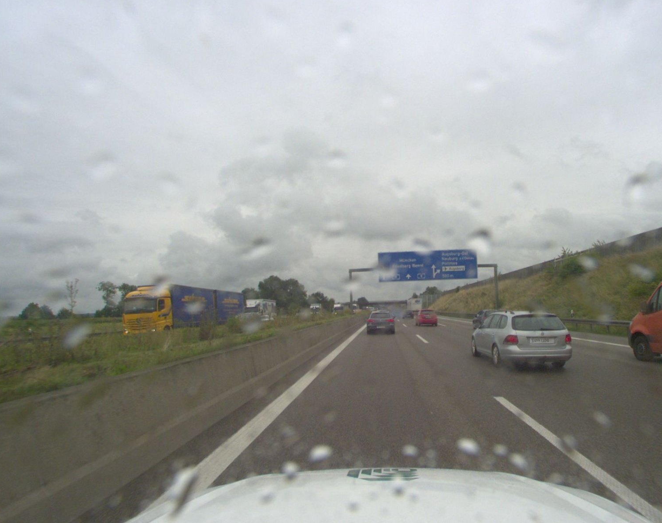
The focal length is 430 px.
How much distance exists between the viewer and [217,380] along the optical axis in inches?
248

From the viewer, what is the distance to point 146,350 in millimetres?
8026

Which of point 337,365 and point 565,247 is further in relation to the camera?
point 565,247

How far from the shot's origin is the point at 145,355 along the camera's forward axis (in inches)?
268

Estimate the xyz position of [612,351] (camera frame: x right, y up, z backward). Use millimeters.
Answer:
(9487, -2940, -13221)

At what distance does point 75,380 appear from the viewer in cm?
392

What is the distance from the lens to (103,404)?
3853mm

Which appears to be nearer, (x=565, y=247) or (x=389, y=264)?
(x=389, y=264)

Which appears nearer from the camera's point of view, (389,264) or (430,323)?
(430,323)

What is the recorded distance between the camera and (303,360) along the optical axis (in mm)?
12253

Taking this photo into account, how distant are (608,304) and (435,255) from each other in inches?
1170

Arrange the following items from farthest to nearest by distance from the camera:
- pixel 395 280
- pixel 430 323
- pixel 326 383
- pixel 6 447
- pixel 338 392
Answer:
pixel 395 280
pixel 430 323
pixel 326 383
pixel 338 392
pixel 6 447

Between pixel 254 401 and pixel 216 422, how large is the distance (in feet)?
4.72

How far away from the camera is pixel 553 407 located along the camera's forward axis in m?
5.97

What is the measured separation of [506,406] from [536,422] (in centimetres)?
99

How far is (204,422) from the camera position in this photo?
18.1ft

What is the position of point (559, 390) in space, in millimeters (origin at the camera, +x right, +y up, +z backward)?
(4218, -2328, -7280)

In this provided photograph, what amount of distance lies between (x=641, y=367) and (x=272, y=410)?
29.8 ft

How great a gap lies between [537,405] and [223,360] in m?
4.89

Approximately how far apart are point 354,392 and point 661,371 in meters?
7.31

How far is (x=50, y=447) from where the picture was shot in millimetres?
3230

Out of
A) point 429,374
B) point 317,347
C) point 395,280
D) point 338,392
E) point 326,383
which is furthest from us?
point 395,280

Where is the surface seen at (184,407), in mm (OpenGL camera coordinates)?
(-1747, -1753, -5243)
